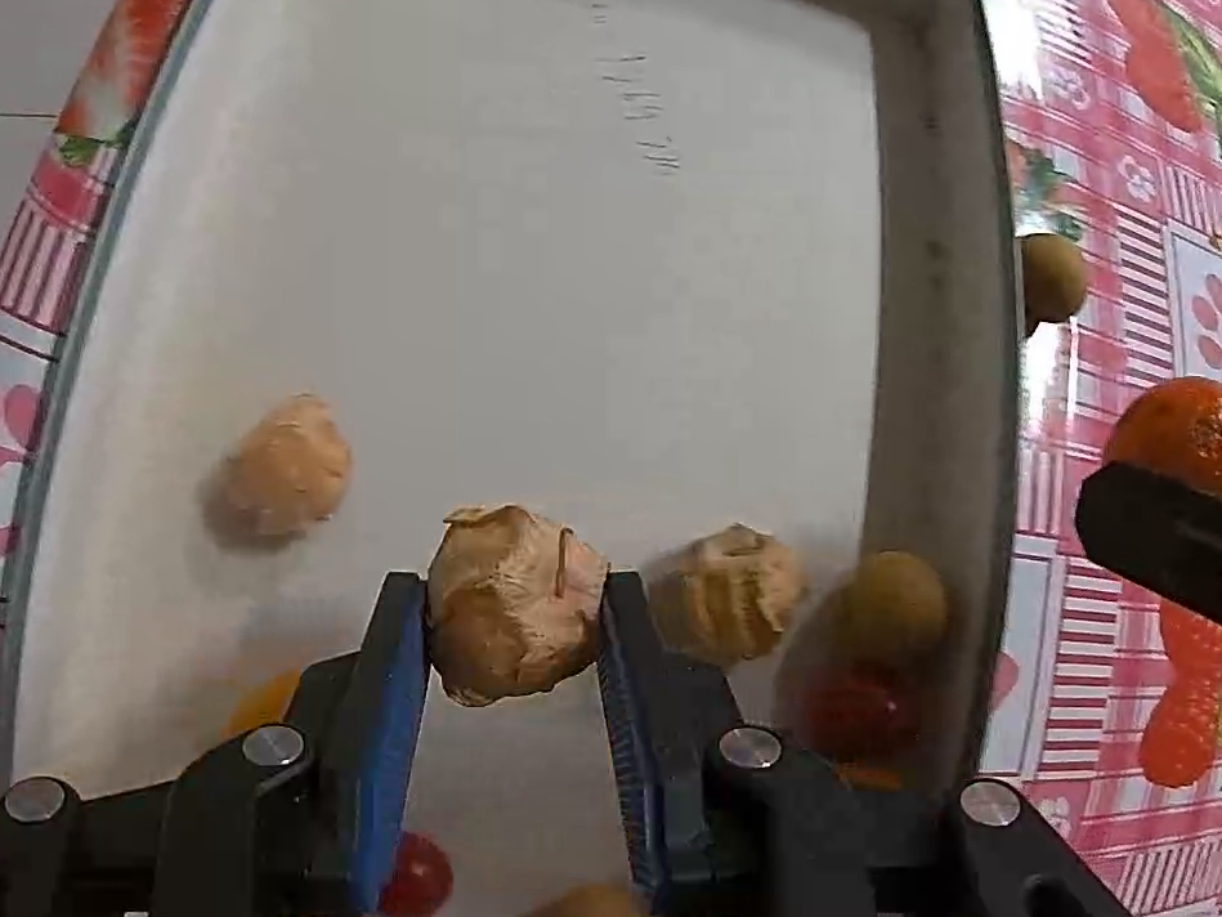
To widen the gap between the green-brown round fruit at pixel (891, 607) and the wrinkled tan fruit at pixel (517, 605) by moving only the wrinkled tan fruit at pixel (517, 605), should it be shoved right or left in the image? left
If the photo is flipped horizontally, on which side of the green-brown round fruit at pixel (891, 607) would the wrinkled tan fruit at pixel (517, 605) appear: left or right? right
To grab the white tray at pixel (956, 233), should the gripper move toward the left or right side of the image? right
